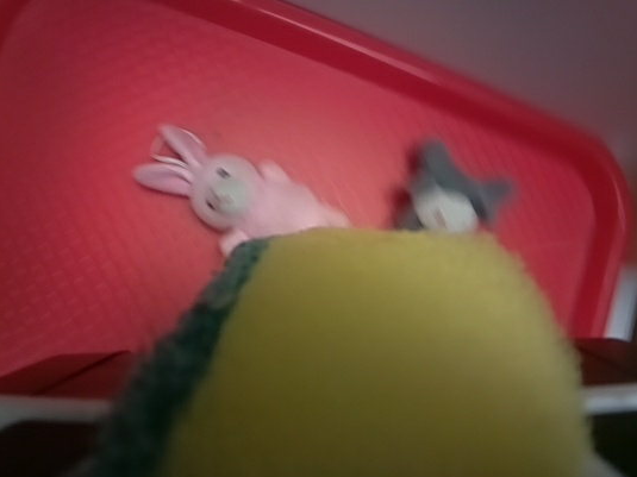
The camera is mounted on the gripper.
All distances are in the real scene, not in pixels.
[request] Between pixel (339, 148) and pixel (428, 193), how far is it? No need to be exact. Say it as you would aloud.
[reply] six centimetres
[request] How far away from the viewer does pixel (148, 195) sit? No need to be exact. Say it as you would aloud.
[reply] twenty-two centimetres
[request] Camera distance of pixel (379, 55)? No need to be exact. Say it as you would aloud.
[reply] twenty-three centimetres
